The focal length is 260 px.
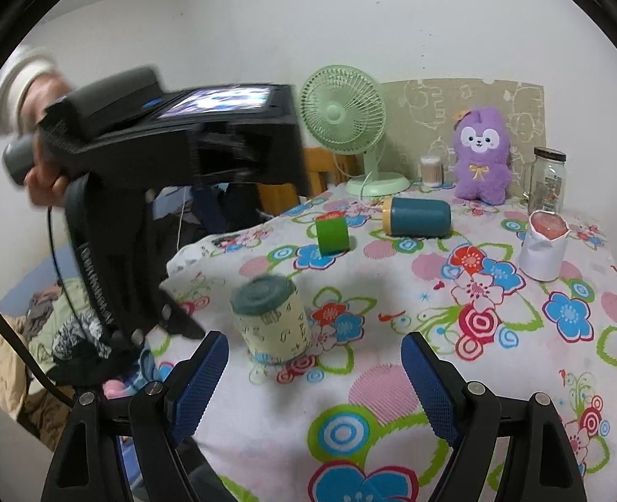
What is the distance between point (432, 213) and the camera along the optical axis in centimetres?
34.9

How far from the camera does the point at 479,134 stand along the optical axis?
1.351 ft

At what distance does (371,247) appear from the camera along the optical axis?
0.380 metres

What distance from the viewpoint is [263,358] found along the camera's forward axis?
8.67 inches

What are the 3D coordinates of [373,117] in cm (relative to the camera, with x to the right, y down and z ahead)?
(13.1, -27.7, 46.8)

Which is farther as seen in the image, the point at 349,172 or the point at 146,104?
the point at 349,172

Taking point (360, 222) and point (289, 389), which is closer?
point (289, 389)

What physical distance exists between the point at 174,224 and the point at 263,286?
1.097m

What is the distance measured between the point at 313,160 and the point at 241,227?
1.429 ft

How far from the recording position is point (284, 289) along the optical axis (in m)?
0.210

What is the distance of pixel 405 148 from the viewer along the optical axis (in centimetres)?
62.8

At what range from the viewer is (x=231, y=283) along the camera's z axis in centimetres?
37.6

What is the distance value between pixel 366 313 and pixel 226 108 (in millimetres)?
234

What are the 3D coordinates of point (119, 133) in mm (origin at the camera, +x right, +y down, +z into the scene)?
(-66, -42, 65)

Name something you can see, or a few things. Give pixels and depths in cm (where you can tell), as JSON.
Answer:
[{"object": "glass jar", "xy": [546, 180]}, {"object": "purple plush toy", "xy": [480, 157], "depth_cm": 41.3}, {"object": "green tape roll", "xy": [331, 231], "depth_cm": 36.7}, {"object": "green fan", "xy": [342, 106], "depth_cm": 46.9}, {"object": "teal canister", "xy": [416, 217], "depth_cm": 35.9}, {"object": "white paper-wrapped cup", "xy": [543, 249]}]

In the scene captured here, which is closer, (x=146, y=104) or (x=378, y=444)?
(x=146, y=104)

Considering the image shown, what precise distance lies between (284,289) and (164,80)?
1572 millimetres

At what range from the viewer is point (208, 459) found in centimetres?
14.2
